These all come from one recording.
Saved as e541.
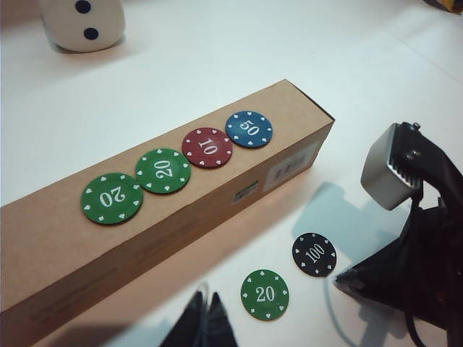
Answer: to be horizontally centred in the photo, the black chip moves left.
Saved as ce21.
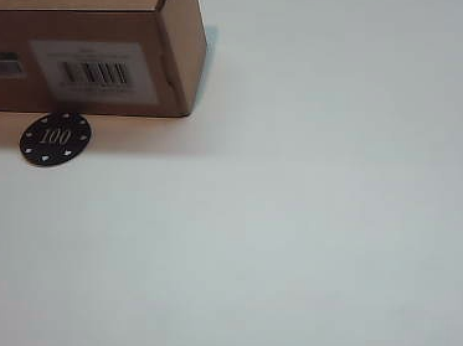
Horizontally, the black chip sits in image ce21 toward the left.
